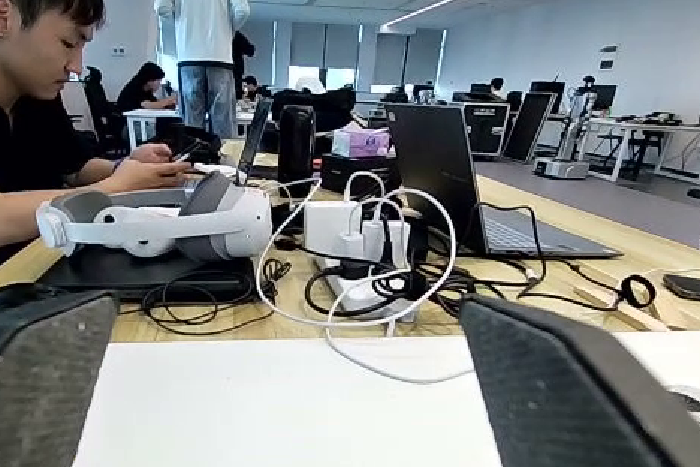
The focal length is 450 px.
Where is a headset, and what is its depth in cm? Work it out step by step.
Pixel: (217, 220)
Edges: (43, 240), (270, 209)
Apparent size = sqrt((270 - 43)^2 + (240 - 209)^2) = 229 px
Physical size: about 26.8 cm
Depth = focal length * physical size / apparent size = 450 * 26.8 / 229 = 52.7 cm
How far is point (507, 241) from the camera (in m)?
0.779
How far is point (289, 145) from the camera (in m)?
1.087
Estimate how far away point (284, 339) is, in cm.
46.3
